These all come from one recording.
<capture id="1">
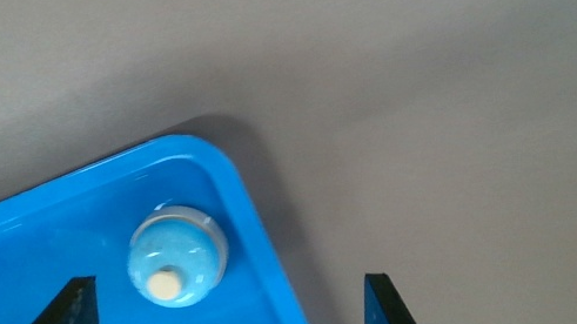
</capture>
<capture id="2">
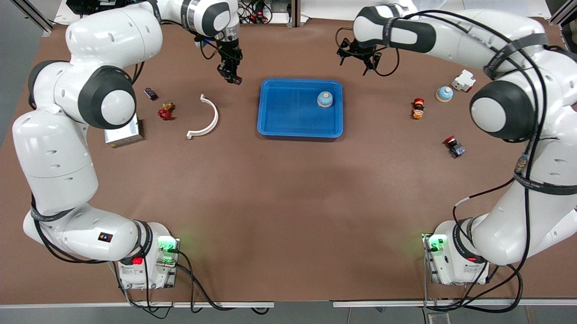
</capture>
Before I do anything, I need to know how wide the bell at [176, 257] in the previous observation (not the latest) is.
Around 0.063 metres.
